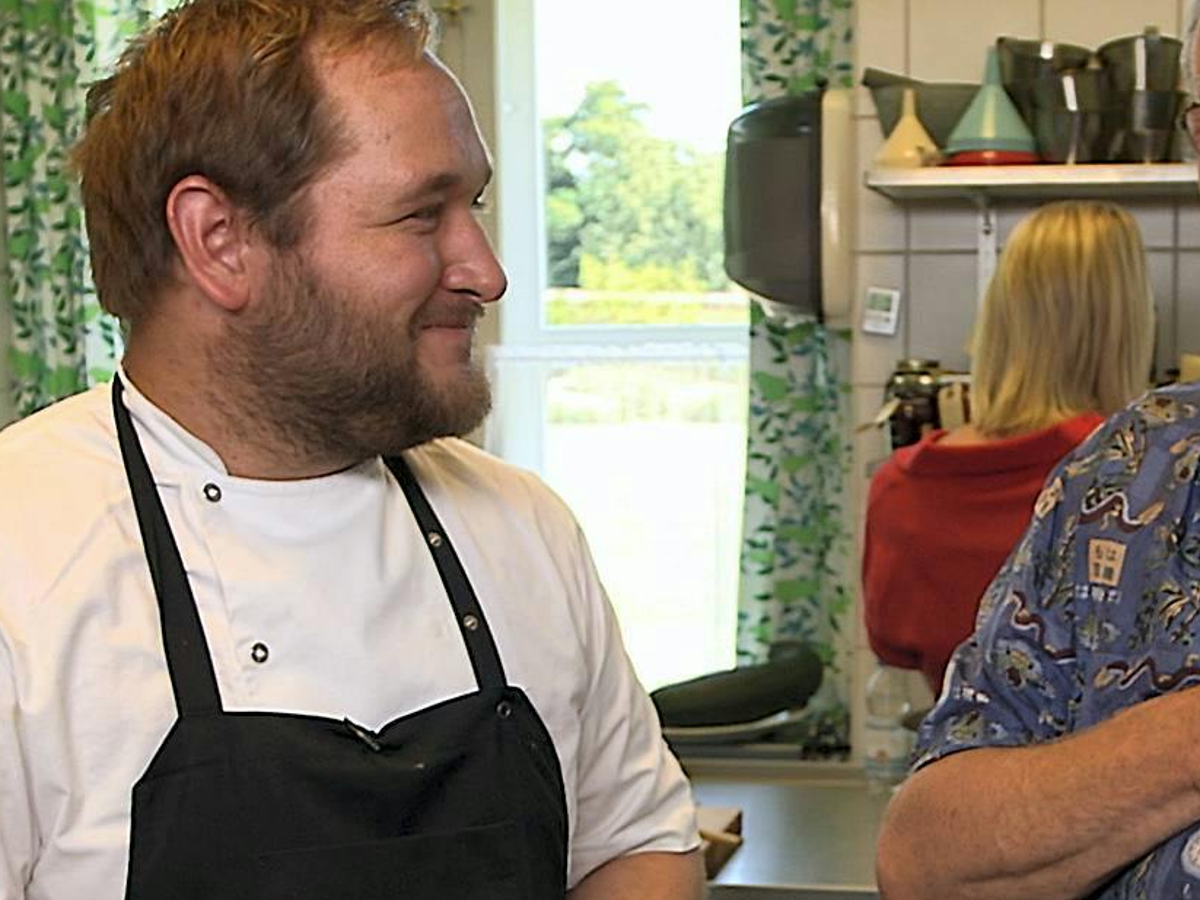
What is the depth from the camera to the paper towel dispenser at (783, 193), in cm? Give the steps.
Opposite edges: (810, 91), (802, 319)
Physical size parallel to the image plane ≈ 35.6 cm
Apparent size = √((810 − 802)² + (319 − 91)²) = 228 px
Focal length ≈ 2250 px
Depth = focal length × physical size ÷ apparent size = 2250 × 35.6 ÷ 228 = 351.3 cm
